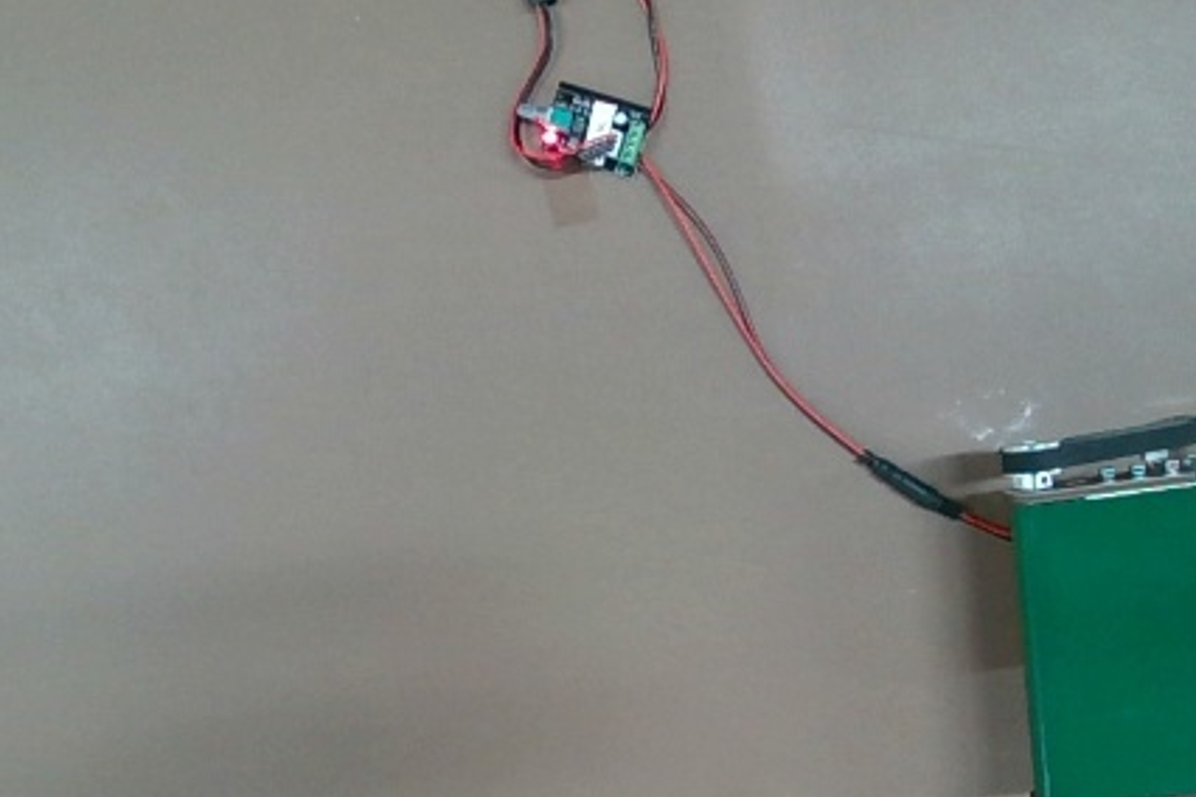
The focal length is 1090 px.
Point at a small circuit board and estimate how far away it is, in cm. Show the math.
Pixel: (599, 130)
Opposite edges: (527, 109), (642, 144)
Size in the image = √((642 − 527)² + (144 − 109)²) = 120 px
Real size ≈ 6.1 cm
Depth = focal length × real size ÷ size in the image = 1090 × 6.1 ÷ 120 = 55.4 cm
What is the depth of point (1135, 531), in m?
0.499
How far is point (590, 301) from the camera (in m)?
0.567
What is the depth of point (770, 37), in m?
0.540
